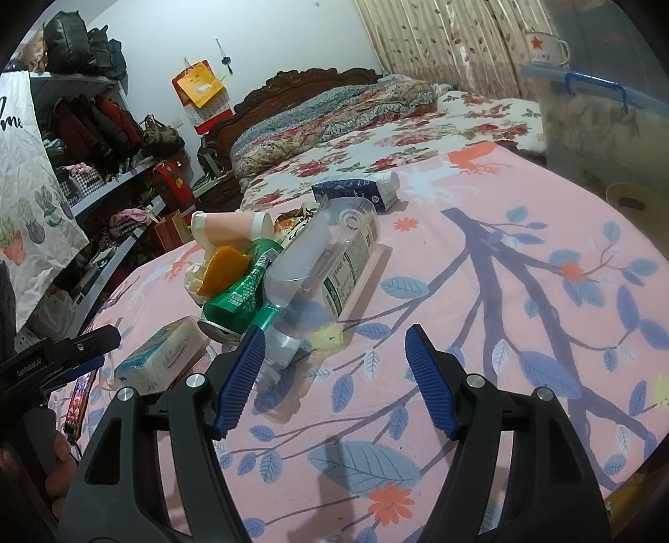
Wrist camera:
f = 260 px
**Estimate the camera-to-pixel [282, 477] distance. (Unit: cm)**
approximately 12.7 centimeters

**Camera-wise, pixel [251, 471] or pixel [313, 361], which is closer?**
pixel [251, 471]

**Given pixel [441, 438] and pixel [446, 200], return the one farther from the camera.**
pixel [446, 200]

